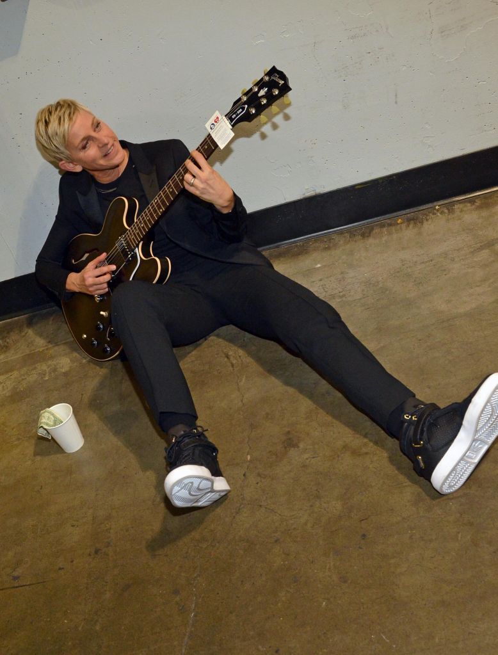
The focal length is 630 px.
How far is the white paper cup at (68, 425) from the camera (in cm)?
226.0
